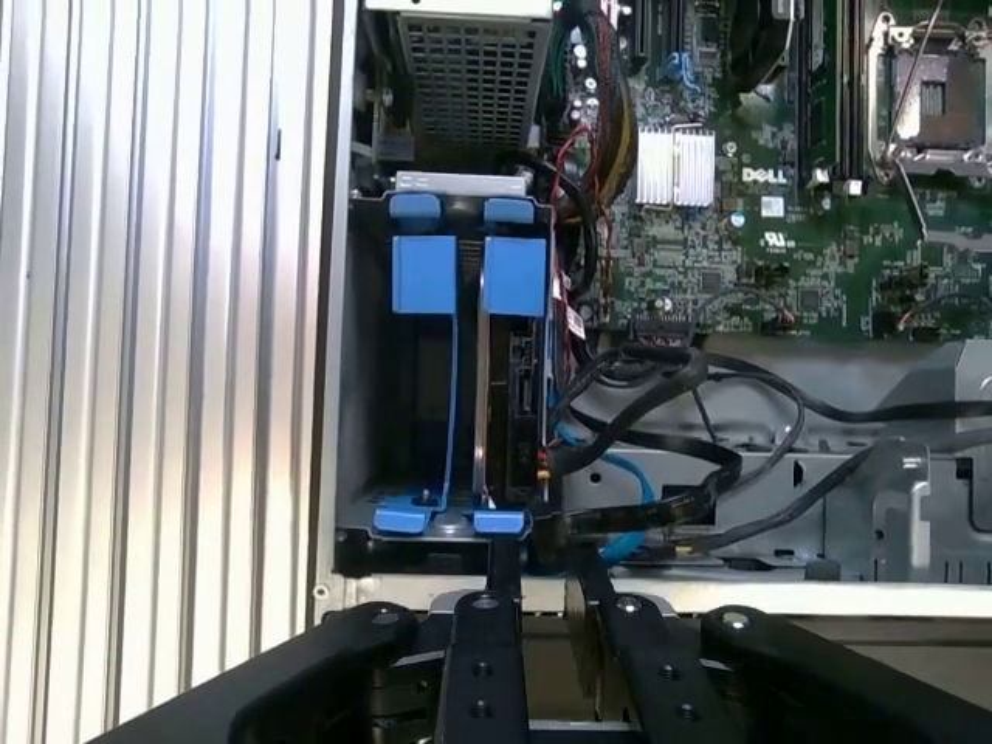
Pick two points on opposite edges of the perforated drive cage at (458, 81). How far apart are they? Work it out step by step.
Real size ≈ 4.9 cm
Edges: (415, 80), (539, 85)
Size in the image = √((539 - 415)² + (85 - 80)²) = 124 px
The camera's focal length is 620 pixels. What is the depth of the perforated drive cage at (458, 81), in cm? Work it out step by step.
Distance from the camera = focal length × real size / size in the image = 620 × 4.9 / 124 = 24.5 cm
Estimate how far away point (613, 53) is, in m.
0.280
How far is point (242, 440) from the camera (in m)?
0.351
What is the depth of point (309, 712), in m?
0.086
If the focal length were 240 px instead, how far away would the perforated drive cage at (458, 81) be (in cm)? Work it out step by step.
Distance from the camera = focal length × real size / size in the image = 240 × 4.9 / 124 = 9.5 cm
